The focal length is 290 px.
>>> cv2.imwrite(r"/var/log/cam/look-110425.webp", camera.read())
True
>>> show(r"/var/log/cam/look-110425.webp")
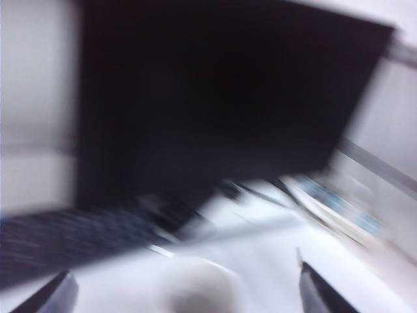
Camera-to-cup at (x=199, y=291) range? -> about 35.1 cm
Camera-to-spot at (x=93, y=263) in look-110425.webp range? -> about 41.9 cm
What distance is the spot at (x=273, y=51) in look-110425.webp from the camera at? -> about 42.1 cm
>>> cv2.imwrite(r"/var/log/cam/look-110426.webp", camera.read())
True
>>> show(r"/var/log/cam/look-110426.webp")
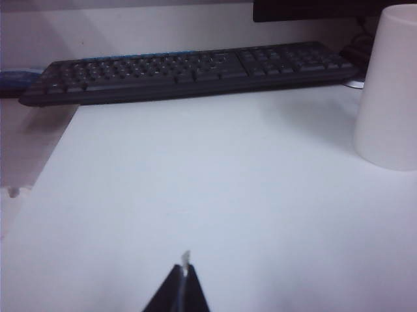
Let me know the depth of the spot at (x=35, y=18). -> about 53.1 cm
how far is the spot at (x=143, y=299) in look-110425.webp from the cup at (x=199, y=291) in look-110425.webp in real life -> about 10.0 cm
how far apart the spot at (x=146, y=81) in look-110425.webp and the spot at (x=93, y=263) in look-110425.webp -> about 26.4 cm
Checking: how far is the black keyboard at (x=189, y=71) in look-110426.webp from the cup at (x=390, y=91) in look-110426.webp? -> about 25.3 cm
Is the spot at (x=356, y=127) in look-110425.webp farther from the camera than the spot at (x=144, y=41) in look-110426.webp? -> yes
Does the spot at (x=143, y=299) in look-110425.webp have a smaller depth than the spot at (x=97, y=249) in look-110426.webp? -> no
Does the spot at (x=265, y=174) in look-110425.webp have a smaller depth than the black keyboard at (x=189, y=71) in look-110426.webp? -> no
